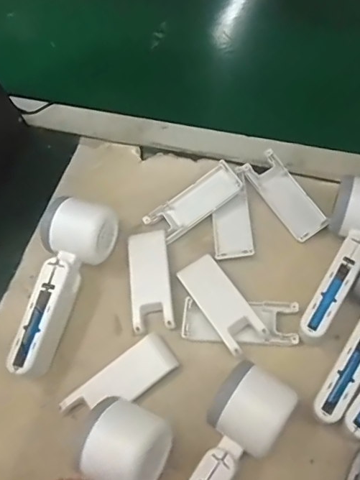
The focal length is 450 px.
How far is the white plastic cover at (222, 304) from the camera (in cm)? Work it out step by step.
Opposite edges: (179, 271), (241, 355)
Real size ≈ 9.7 cm
Apparent size = sqrt((241 - 179)^2 + (355 - 271)^2) = 104 px
Distance from the camera = focal length * real size / apparent size = 450 * 9.7 / 104 = 42.0 cm
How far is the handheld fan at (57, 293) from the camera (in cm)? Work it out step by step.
Opposite edges: (79, 199), (36, 376)
Real size ≈ 16.9 cm
Apparent size = sqrt((79 - 36)^2 + (376 - 199)^2) = 182 px
Distance from the camera = focal length * real size / apparent size = 450 * 16.9 / 182 = 41.8 cm
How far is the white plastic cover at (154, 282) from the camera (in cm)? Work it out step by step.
Opposite edges: (134, 234), (144, 331)
Real size ≈ 9.4 cm
Apparent size = sqrt((144 - 134)^2 + (331 - 234)^2) = 98 px
Distance from the camera = focal length * real size / apparent size = 450 * 9.4 / 98 = 43.2 cm
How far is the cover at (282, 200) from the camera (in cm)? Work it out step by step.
Opposite edges: (247, 163), (308, 239)
Real size ≈ 10.2 cm
Apparent size = sqrt((308 - 247)^2 + (239 - 163)^2) = 97 px
Distance from the camera = focal length * real size / apparent size = 450 * 10.2 / 97 = 47.3 cm
